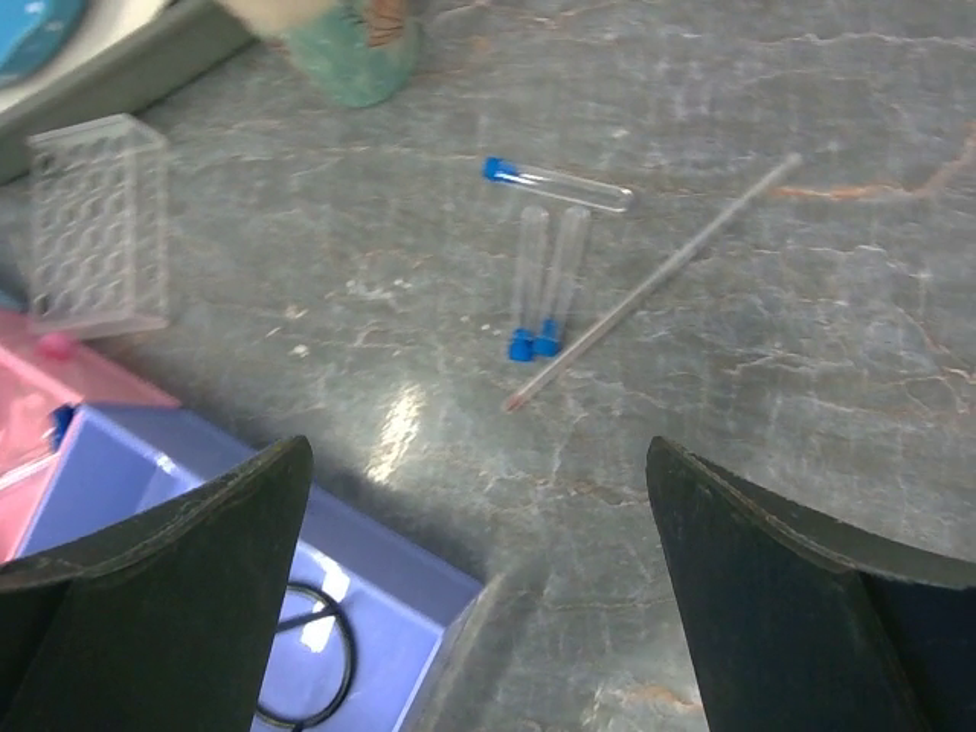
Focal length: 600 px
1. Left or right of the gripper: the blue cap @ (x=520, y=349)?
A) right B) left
A
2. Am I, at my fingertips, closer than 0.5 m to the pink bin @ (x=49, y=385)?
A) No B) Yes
B
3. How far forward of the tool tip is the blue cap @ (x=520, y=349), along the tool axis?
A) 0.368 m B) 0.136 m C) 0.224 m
B
